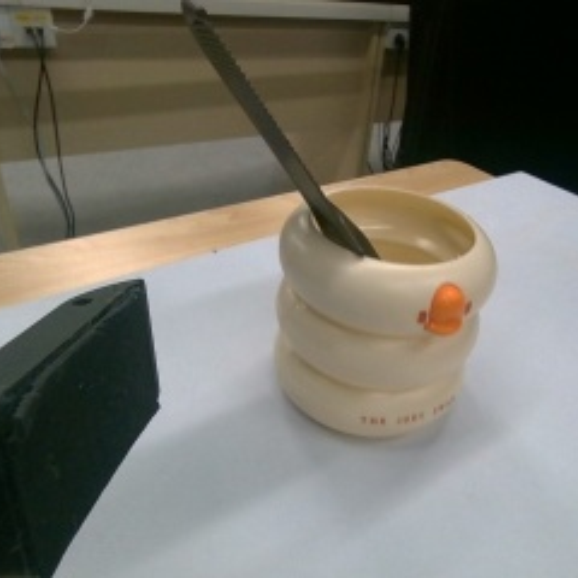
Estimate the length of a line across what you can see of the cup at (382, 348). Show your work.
Real size ≈ 12.4 cm
Opposite edges: (379, 434), (390, 191)
Size in the image = √((390 - 379)² + (434 - 191)²) = 243 px
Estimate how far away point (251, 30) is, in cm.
147.4
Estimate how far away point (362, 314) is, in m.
0.21
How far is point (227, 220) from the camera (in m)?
0.47
